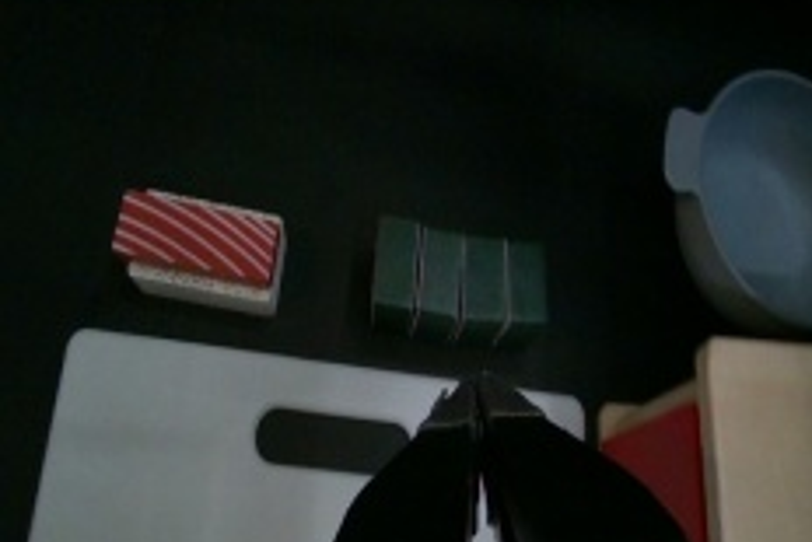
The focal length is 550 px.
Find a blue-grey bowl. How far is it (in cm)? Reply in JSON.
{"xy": [789, 190], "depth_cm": 34.0}
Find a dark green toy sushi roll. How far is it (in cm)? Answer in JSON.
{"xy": [463, 274], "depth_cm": 28.0}
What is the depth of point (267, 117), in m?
0.323
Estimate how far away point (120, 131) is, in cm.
30.7
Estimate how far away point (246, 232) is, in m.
0.266
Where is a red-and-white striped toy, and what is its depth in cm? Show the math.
Position in the image: (208, 239)
Edges: (113, 233), (281, 268)
Span in the image = √((281 − 113)² + (268 − 233)²) = 172 px
True span ≈ 8.0 cm
Distance from the camera = focal length × true span ÷ span in the image = 550 × 8.0 ÷ 172 = 25.6 cm
